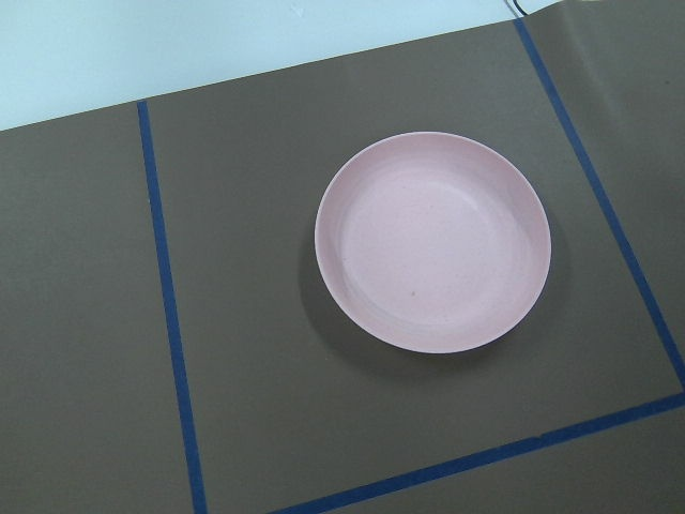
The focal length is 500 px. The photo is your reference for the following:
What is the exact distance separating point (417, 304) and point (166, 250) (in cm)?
22.9

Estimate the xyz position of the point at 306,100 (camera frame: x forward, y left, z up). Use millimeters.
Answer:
(494, 36, 158)

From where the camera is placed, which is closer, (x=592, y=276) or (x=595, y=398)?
(x=595, y=398)

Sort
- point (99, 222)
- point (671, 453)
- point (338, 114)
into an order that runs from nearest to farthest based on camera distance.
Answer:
point (671, 453) → point (99, 222) → point (338, 114)

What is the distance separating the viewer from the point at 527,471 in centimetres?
39.0

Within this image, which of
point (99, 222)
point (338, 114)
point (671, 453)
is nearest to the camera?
point (671, 453)

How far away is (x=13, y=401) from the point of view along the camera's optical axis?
0.41m

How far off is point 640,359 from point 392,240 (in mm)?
230

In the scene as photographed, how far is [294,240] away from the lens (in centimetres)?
44.9

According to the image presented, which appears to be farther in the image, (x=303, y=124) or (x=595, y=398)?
(x=303, y=124)

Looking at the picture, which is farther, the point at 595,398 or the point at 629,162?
the point at 629,162

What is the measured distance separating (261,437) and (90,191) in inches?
10.90

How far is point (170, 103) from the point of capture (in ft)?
1.62

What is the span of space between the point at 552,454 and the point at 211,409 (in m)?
0.28

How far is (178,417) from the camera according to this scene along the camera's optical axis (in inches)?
15.90

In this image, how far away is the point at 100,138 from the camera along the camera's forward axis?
48.2cm

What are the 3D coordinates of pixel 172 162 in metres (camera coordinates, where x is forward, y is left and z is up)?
(0.474, 0.162, 0.092)

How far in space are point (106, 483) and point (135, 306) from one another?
142mm

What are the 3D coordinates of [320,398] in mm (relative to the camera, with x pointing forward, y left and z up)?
(407, 18, -115)

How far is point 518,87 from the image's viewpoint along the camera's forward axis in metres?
0.50

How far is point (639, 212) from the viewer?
1.488 feet

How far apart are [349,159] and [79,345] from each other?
0.951 ft

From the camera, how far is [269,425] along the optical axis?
401mm
